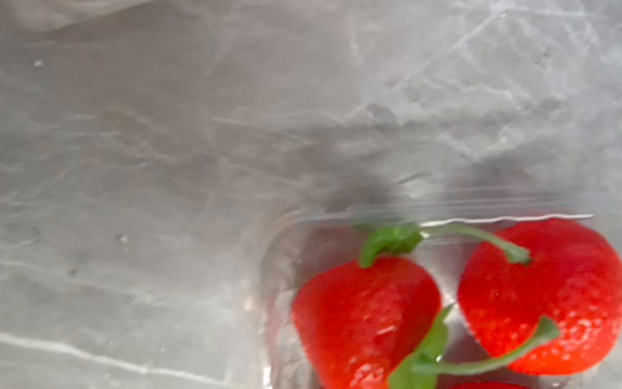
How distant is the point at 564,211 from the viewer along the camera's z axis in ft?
0.494

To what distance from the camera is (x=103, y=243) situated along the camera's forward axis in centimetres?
15.8

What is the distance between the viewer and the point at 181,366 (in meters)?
0.164

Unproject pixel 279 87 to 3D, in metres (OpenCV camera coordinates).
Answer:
(-0.009, -0.027, 0.148)

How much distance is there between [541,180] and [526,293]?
36 millimetres

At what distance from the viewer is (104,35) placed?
0.484ft

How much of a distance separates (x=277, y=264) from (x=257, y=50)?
57 mm

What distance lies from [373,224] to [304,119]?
0.035 m

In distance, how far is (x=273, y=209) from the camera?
154 millimetres

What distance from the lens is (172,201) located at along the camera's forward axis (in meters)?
0.155

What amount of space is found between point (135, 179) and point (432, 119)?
3.40 inches

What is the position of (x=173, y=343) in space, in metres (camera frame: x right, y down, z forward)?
(-0.043, 0.043, 0.162)

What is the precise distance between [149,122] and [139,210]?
24mm

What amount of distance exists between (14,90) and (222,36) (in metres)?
0.061

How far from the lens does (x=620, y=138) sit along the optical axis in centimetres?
14.6

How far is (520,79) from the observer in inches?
5.70

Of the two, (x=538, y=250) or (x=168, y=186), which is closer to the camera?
(x=538, y=250)

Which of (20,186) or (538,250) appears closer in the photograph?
(538,250)

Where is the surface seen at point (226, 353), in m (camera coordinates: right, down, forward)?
(-0.026, 0.046, 0.162)

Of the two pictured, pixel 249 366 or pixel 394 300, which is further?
pixel 249 366

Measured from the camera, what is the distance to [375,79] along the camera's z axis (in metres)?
0.146
